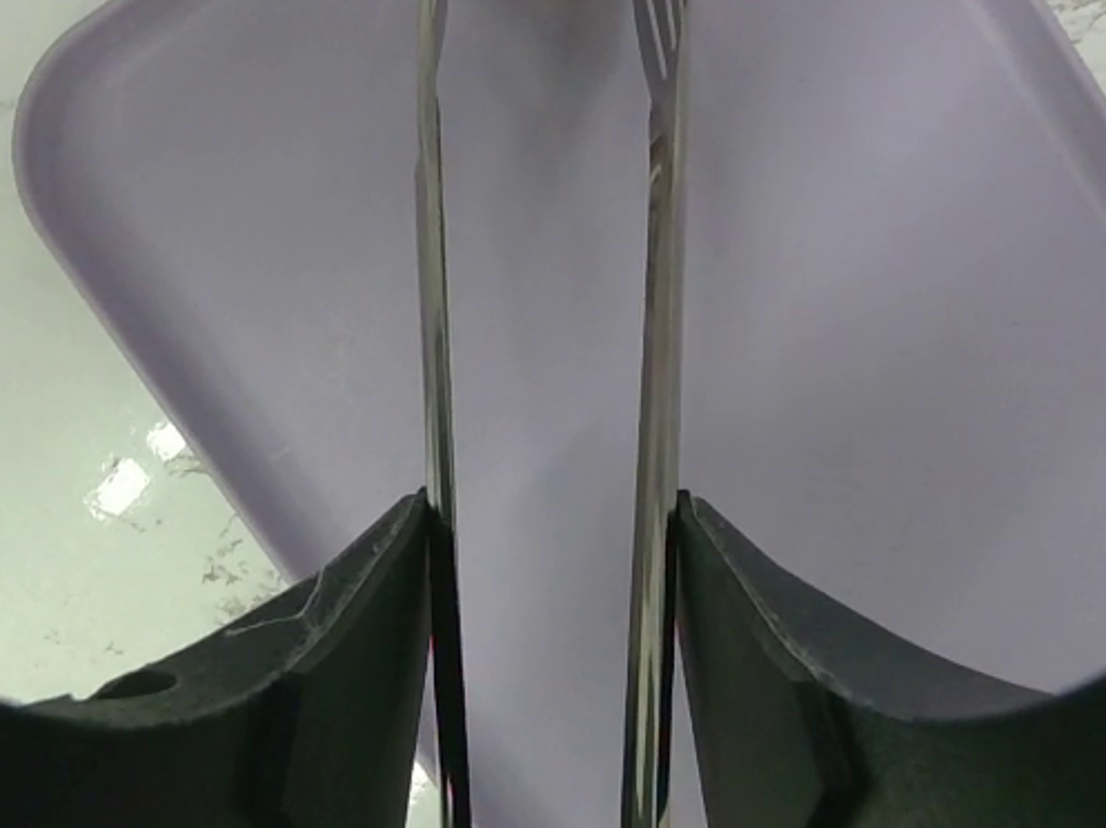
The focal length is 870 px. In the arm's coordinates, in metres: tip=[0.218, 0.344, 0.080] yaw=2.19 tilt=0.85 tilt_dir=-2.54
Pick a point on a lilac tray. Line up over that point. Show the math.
Lilac tray: pixel (924, 355)
Going straight down, the gripper lands at: (548, 479)
Gap right in the picture ~ 0.092 m
Gap up in the picture ~ 0.030 m
Picture right, in the arm's axes = (cos(yaw), sin(yaw)) = (cos(2.19), sin(2.19)) = (-0.580, 0.814)
Picture up, in the arm's axes = (-sin(yaw), cos(yaw)) = (-0.814, -0.580)
Move = gap right * picture right + gap up * picture up = 0.092 * (-0.580, 0.814) + 0.030 * (-0.814, -0.580) = (-0.078, 0.057) m
Target = tip + move = (0.218, 0.344) + (-0.078, 0.057) = (0.140, 0.401) m
Length of the move = sqrt((-0.078)**2 + 0.057**2) = 0.097 m
Lined up to begin with (within 0.02 m)? 0.097 >= 0.02, so no
